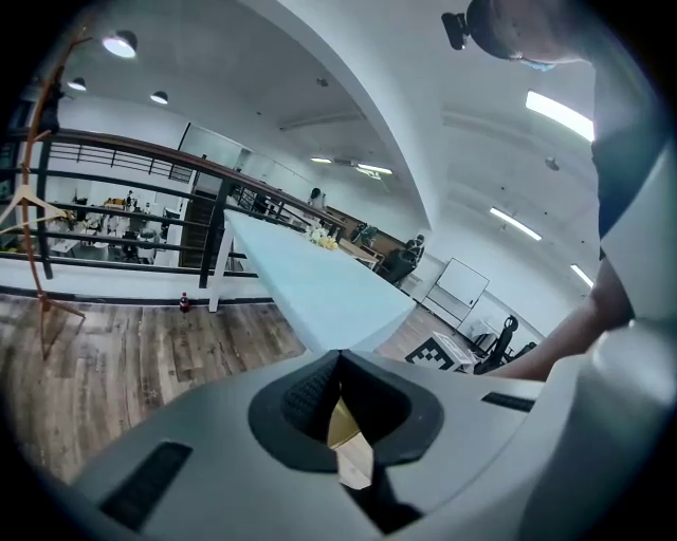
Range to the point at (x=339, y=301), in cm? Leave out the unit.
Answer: 53.3
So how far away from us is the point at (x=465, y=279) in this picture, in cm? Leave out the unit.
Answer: 361.4
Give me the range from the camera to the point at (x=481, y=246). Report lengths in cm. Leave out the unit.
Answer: 340.3
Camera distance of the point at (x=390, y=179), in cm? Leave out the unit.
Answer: 475.5
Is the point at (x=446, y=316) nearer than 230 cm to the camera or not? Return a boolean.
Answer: False
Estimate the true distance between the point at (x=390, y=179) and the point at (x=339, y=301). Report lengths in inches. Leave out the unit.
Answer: 220.8
